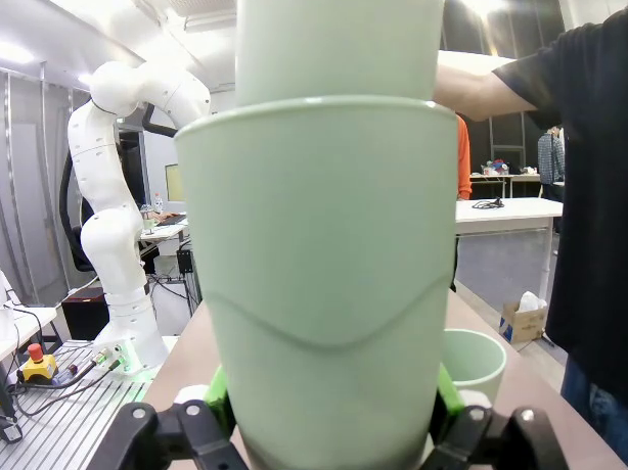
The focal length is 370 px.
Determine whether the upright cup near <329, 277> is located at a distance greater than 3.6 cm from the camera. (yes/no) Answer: yes
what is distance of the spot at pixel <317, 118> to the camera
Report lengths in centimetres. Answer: approximately 6.3 cm
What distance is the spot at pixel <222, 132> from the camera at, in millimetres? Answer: approximately 68 mm
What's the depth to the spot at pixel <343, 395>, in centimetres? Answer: approximately 8.0 cm
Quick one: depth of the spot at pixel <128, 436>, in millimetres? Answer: approximately 80 mm
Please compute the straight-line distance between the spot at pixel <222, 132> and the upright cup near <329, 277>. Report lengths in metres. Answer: approximately 0.035 m
